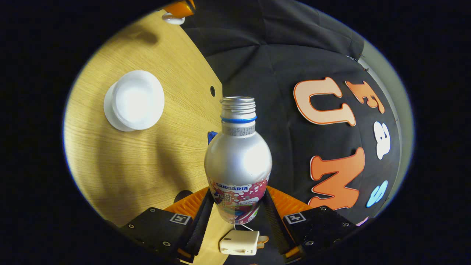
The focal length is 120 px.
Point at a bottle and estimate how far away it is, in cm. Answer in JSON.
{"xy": [238, 158], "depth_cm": 8.4}
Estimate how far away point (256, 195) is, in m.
0.098
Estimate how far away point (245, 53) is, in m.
0.455
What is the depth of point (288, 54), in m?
0.390
